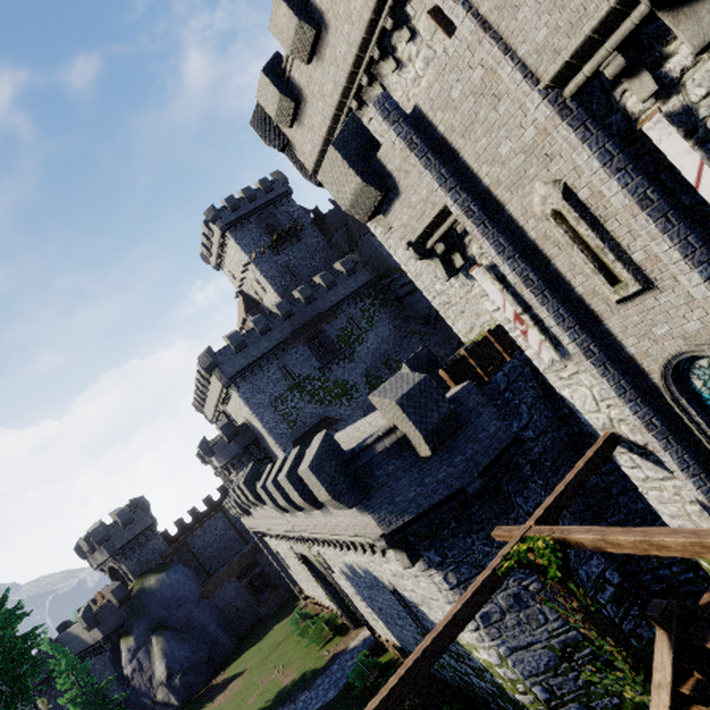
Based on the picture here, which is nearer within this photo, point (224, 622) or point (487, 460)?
point (487, 460)

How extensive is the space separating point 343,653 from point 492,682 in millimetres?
16627

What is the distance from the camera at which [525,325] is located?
12.3m

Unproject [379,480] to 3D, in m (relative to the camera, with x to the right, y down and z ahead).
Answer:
(0.67, 3.77, 15.17)

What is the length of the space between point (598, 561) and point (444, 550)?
450cm

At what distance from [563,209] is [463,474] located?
7.62 meters

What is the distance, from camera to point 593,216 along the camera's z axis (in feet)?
32.0

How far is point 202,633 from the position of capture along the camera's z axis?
46.2 m

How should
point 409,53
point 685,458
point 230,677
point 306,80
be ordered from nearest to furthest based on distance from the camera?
point 685,458
point 409,53
point 306,80
point 230,677

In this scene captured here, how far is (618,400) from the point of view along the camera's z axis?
36.5ft

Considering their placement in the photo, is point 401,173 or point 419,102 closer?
point 419,102

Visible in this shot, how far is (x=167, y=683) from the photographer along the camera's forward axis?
42.9 m

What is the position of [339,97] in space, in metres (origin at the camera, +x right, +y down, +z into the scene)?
(-0.57, -8.62, 17.09)

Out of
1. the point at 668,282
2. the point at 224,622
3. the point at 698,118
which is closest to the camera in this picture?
the point at 698,118

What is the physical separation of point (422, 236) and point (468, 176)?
1928 millimetres

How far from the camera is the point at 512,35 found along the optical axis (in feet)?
28.0

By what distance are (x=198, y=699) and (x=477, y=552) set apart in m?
38.1

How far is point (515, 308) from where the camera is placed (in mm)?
12580

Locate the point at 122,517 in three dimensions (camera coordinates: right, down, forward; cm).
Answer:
(-2443, 1702, 5126)

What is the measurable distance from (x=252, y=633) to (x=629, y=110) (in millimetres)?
50640

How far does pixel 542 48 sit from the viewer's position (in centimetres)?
831

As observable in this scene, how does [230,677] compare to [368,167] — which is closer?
[368,167]

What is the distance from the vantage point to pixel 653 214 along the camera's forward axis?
851 cm
